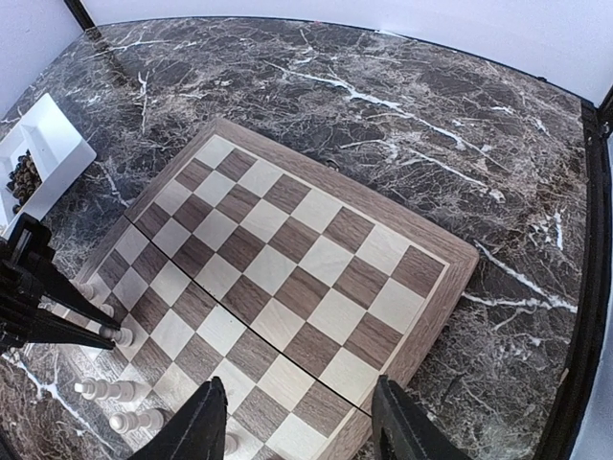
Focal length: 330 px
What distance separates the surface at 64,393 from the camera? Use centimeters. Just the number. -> 24.7
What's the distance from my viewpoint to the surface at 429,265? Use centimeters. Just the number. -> 22.6
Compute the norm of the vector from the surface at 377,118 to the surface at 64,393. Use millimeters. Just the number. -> 435
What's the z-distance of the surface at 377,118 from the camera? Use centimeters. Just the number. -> 32.6
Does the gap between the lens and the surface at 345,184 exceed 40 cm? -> No.
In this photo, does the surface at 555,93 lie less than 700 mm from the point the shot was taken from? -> Yes.
